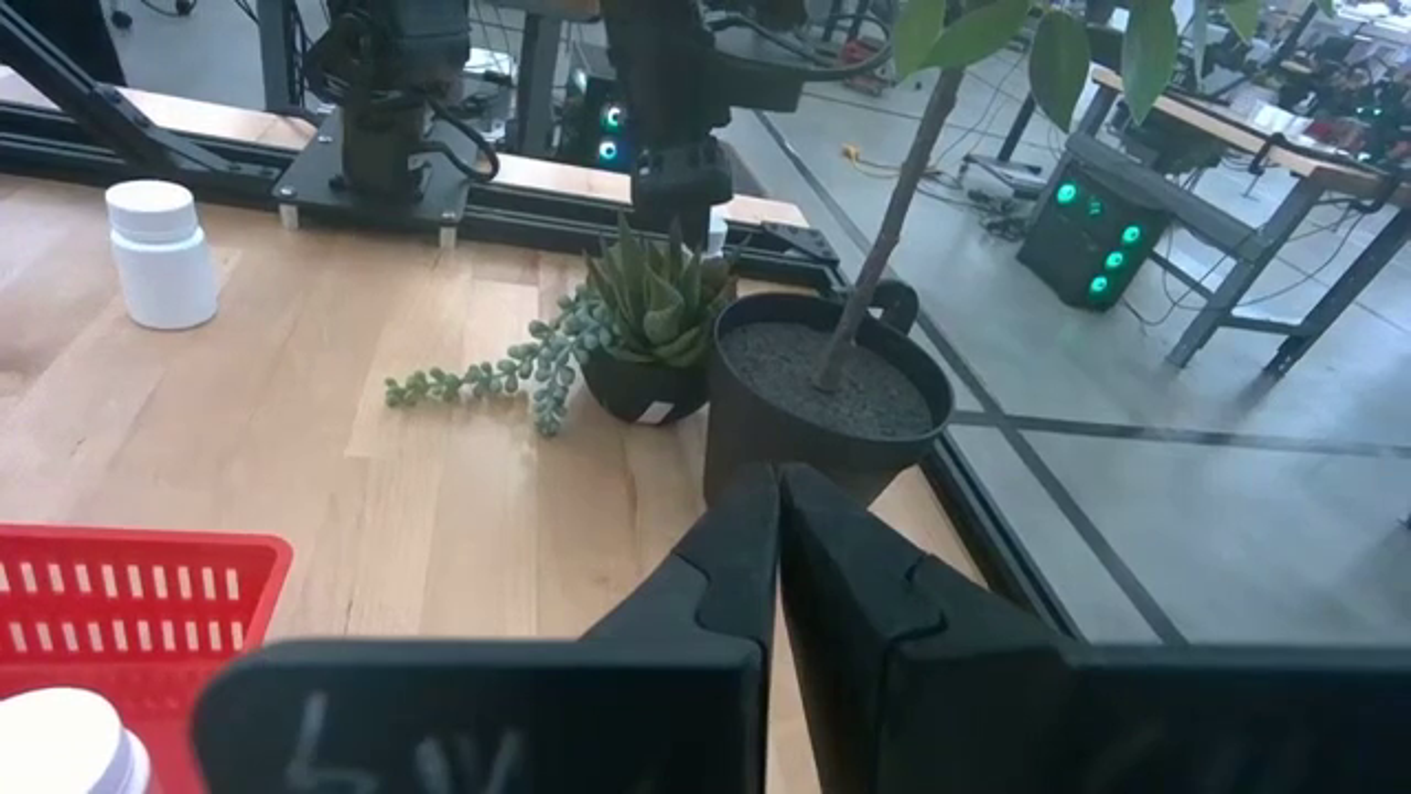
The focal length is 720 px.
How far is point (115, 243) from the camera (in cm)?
36.5
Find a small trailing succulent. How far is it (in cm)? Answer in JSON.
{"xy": [653, 296], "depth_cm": 36.1}
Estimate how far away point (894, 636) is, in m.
0.062
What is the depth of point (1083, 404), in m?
2.529
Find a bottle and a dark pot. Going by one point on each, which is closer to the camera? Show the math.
Bottle: pixel (159, 239), depth: about 36.5 cm
Dark pot: pixel (757, 431), depth: about 31.9 cm
Compare the depths: 31.9 < 36.5
Closer: dark pot
